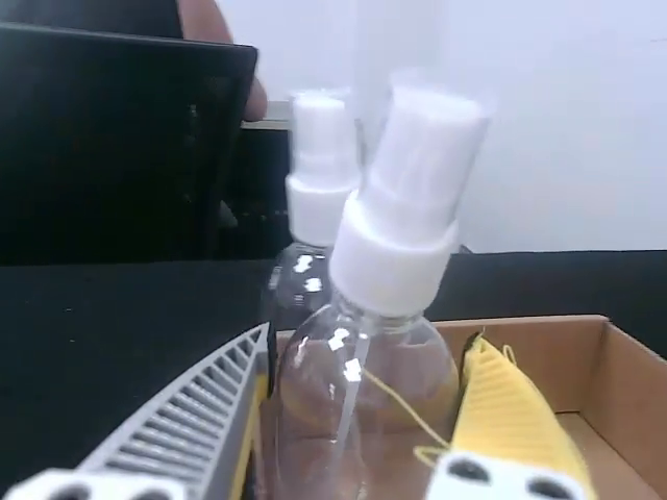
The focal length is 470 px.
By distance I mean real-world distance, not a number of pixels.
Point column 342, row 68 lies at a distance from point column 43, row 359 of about 159.2 cm.
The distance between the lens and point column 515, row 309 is 34.5 cm.
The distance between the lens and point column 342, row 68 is 167.6 cm.
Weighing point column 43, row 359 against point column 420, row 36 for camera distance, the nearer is point column 43, row 359.
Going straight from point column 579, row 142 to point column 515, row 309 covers 72.9 cm.
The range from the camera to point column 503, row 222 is 116.9 cm.
